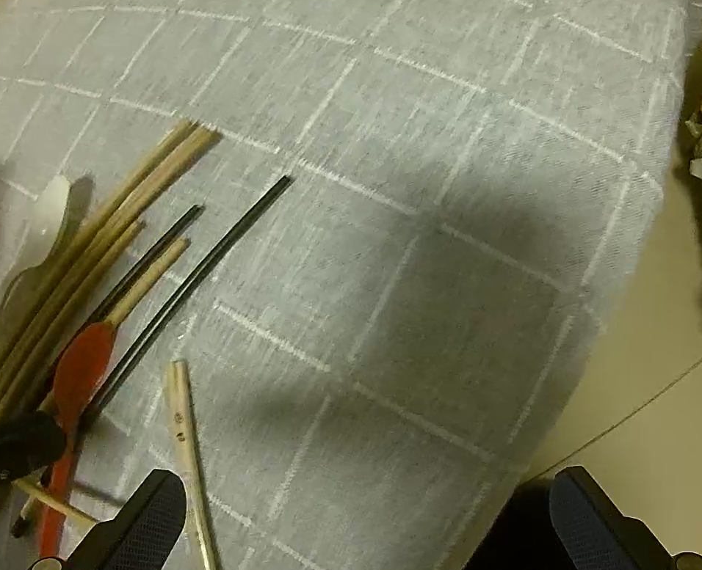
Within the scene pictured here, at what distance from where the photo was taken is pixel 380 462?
0.16 m

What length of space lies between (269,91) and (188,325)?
4.75 inches

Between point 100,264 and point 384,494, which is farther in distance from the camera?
point 100,264

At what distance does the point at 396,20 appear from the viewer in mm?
210

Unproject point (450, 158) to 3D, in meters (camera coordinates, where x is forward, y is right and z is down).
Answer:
(0.188, 0.042, -0.056)

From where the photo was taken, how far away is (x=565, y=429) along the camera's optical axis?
390mm

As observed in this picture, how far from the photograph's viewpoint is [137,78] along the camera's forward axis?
0.759 ft

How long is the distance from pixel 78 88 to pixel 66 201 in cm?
10.5

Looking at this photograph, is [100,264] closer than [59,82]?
Yes

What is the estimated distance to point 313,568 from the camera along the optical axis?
157mm

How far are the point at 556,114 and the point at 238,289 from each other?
6.48 inches

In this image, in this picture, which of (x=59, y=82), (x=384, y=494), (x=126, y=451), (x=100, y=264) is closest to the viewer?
(x=384, y=494)

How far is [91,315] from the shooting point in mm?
197

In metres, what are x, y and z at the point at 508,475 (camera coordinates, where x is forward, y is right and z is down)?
(0.156, 0.061, 0.072)

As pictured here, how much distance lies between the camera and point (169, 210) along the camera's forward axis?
20.5 centimetres

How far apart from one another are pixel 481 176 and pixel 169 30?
0.21 meters

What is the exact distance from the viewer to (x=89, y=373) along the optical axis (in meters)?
0.19

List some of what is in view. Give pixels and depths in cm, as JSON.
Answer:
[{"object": "red spoon", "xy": [76, 372], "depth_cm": 18.3}]
